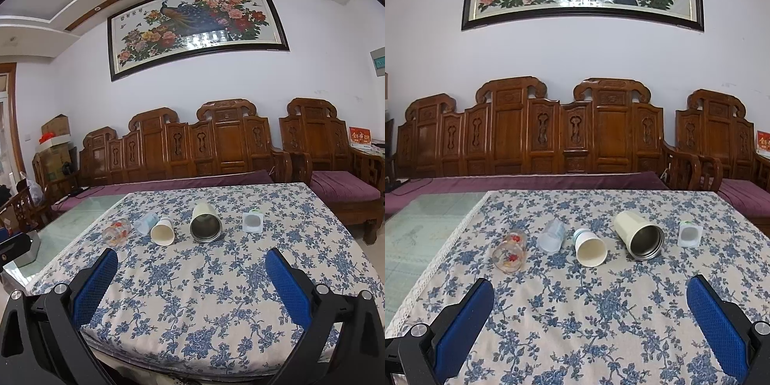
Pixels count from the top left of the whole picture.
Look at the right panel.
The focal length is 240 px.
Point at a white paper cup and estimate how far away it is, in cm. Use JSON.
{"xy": [589, 247], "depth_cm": 51.9}
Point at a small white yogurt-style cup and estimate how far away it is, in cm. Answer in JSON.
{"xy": [689, 233], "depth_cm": 59.2}
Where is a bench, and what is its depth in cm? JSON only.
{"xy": [578, 183], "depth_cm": 138.5}
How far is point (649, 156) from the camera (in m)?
1.56
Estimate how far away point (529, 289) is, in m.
0.46
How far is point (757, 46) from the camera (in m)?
1.28
